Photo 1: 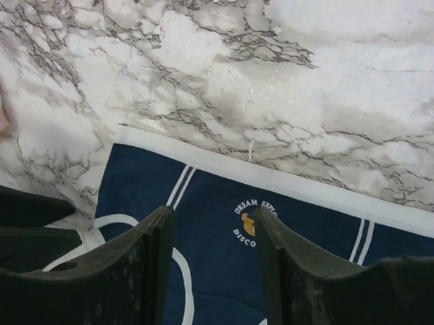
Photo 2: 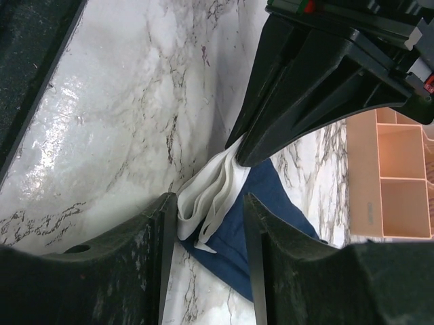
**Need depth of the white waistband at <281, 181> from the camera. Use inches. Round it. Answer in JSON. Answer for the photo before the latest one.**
{"value_in": 8}

